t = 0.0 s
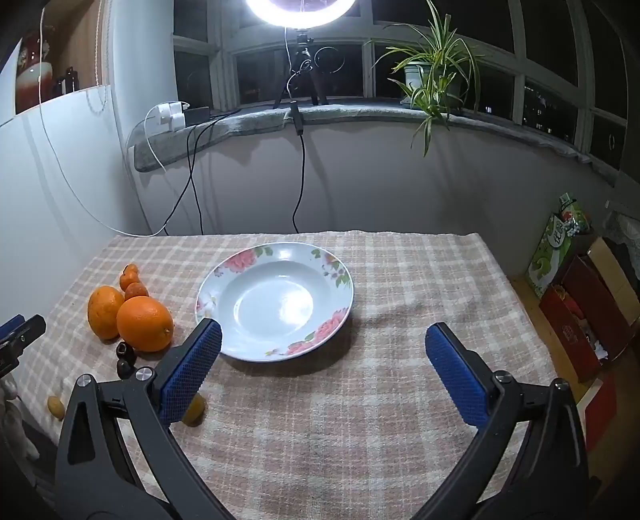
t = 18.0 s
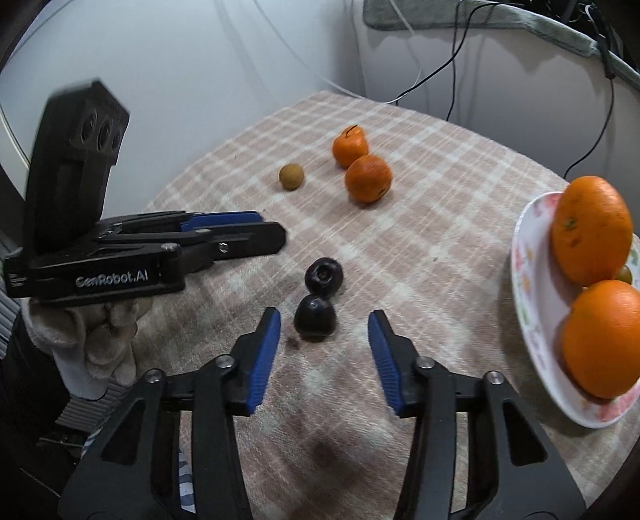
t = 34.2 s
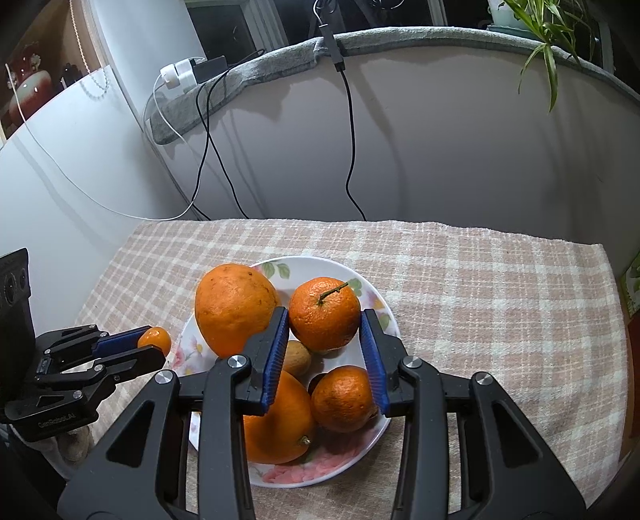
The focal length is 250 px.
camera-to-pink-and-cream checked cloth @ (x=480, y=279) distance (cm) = 17.9
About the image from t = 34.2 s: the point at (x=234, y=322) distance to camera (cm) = 13.3
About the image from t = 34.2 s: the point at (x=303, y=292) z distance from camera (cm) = 11.8
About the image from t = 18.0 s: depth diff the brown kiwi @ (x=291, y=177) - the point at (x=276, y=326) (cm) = 11.8
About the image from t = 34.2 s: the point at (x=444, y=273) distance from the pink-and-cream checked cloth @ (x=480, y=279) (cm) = 3.4
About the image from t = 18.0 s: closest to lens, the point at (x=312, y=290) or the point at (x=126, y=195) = point at (x=312, y=290)
